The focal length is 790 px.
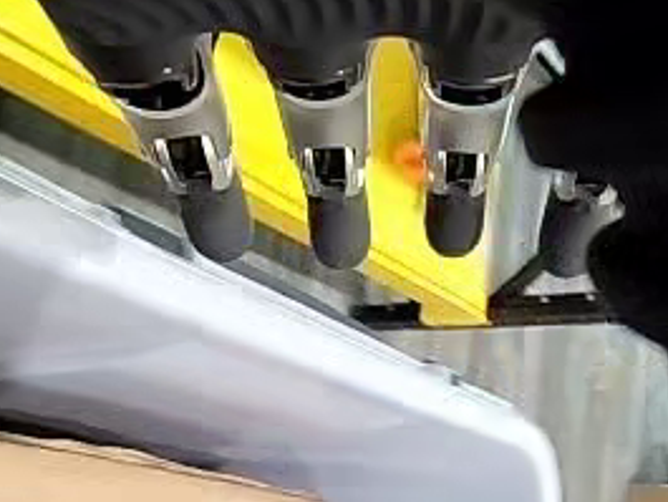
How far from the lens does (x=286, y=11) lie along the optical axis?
0.300 ft

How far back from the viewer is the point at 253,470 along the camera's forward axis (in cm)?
43.2

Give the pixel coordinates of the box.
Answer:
(389, 493)

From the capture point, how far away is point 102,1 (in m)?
0.097

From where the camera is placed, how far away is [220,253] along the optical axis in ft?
0.598

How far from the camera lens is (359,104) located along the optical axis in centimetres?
16.2

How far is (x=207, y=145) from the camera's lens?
156 mm

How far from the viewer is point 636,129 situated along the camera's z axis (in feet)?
0.191
